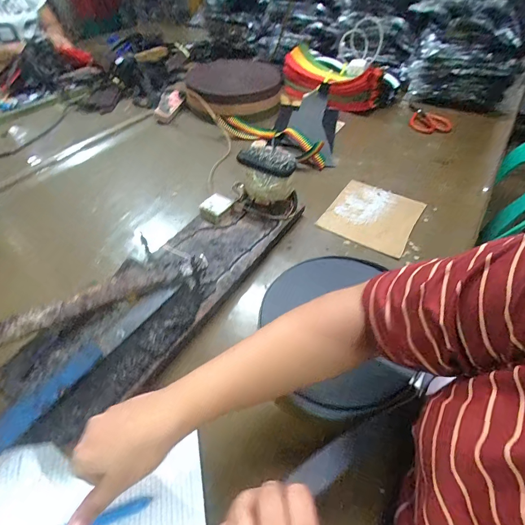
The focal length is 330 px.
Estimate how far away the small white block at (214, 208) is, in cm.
59.4
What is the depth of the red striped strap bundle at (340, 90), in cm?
98.4
